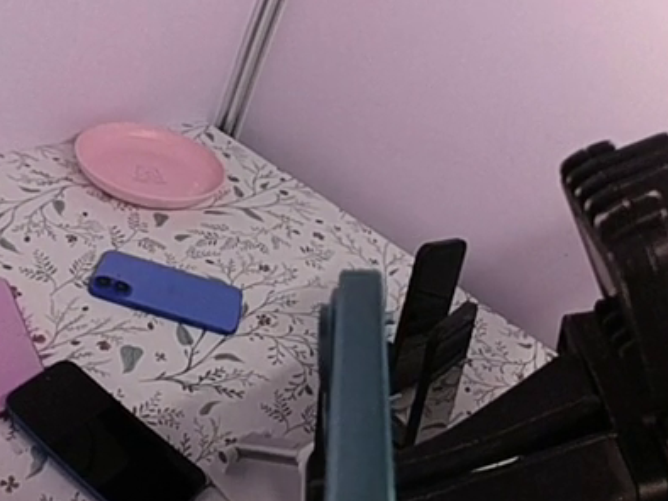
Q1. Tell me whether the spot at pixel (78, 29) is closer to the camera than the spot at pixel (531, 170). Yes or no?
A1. Yes.

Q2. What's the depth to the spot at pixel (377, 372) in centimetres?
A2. Approx. 8.3 cm.

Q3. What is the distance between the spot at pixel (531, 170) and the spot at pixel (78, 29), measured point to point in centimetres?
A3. Approx. 60.1 cm.

